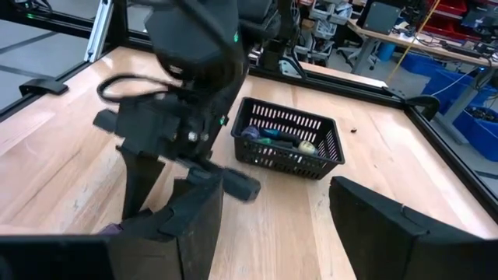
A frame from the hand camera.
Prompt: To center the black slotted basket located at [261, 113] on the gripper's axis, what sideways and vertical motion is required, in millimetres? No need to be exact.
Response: 8 millimetres to the right and 46 millimetres down.

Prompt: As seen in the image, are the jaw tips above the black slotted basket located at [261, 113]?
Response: No.

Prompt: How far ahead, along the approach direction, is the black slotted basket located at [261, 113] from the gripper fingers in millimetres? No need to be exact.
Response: About 304 millimetres.

